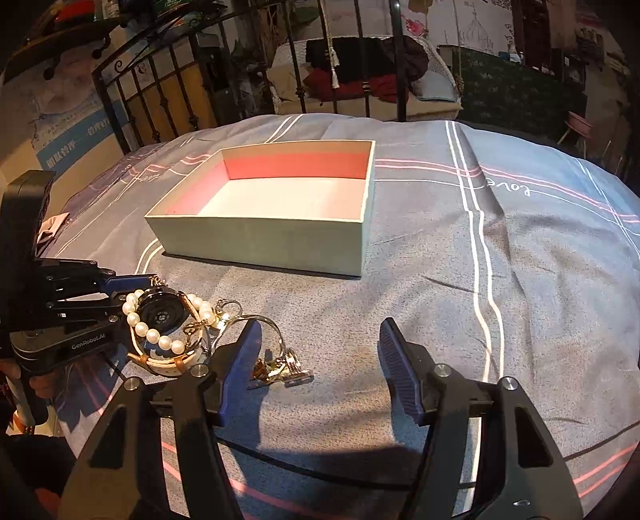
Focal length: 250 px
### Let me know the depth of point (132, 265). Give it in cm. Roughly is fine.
21 cm.

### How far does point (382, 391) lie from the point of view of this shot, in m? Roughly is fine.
0.11 m.

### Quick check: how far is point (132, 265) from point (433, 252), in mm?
291 mm.

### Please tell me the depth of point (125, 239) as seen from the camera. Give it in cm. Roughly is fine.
25 cm.

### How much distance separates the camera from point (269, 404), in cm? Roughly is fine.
11 cm.

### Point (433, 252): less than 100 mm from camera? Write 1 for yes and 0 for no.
0

